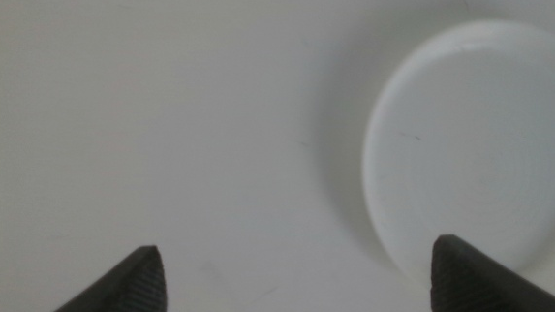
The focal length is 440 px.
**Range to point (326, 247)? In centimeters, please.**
The depth is 28.0 centimeters.

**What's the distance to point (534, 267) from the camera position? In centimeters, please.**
Depth: 28.4 centimeters.

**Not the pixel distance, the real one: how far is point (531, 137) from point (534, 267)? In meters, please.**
Looks like 0.089 meters.

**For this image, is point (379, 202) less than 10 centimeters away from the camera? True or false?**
false

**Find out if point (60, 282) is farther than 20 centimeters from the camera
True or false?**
true

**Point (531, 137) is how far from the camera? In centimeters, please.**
I'd say 30.0 centimeters.

